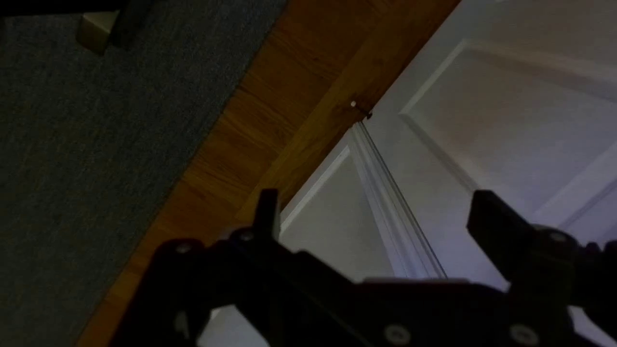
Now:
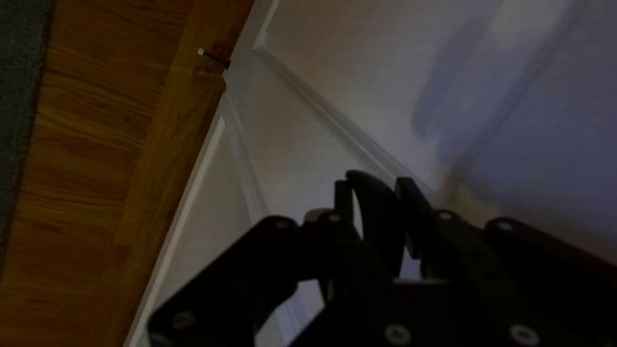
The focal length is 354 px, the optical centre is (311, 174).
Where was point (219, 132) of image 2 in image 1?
[341, 157]
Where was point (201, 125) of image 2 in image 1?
[325, 147]
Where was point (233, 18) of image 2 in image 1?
[374, 77]
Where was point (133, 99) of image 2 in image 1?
[286, 118]
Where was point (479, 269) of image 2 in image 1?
on the gripper
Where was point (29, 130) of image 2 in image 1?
[213, 123]
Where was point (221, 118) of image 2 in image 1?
[346, 148]
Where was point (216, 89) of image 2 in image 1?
[345, 125]
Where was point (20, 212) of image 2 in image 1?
[184, 177]
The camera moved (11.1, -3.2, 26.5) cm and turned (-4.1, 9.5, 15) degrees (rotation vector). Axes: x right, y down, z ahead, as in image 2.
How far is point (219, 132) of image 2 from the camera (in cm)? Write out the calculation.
Same point in image 1: (341, 157)
Lens distortion: small
With the camera's turn undone = (341, 157) rotated by (4.1, -9.5, -15) degrees = (274, 132)
Parallax in x = 274 - 219 = 55 px
Pixels from centre = 274 - 311 = -37 px
Depth = (focal length * move right - pixels from centre * move ahead) / parallax = (354 * 11.1 - (-37) * 26.5) / 55 = (3929.4 - (-980.5)) / 55 = 4909.9 / 55 = 89.3 cm
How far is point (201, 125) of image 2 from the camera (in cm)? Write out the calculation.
Same point in image 1: (325, 147)
Lens distortion: small
With the camera's turn undone = (325, 147) rotated by (4.1, -9.5, -15) degrees = (256, 126)
Parallax in x = 256 - 201 = 55 px
Pixels from centre = 256 - 311 = -55 px
Depth = (focal length * move right - pixels from centre * move ahead) / parallax = (354 * 11.1 - (-55) * 26.5) / 55 = (3929.4 - (-1457.5)) / 55 = 5386.9 / 55 = 97.9 cm
